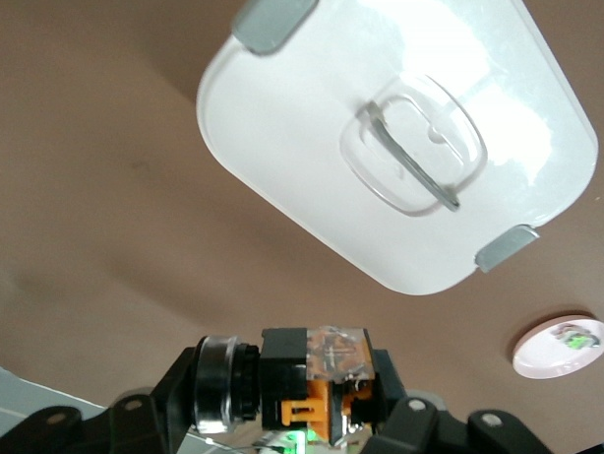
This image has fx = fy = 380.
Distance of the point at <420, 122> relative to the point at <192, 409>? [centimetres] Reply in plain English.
Measured point to point, the point at <192, 409> and the point at <420, 122> are 26.2 centimetres apart.
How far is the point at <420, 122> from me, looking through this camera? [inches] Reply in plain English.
Looking through the camera, the point at <420, 122> is about 11.9 inches away.
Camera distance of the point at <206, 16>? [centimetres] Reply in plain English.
Looking through the camera, the point at <206, 16> is about 38.5 centimetres away.
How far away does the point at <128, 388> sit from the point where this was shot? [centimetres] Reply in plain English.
The range from the camera to the point at <128, 388> is 73.1 centimetres.
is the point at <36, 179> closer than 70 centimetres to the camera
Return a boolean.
true
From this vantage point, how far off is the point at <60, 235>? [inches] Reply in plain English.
The camera sees the point at <60, 235> at a depth of 20.6 inches.
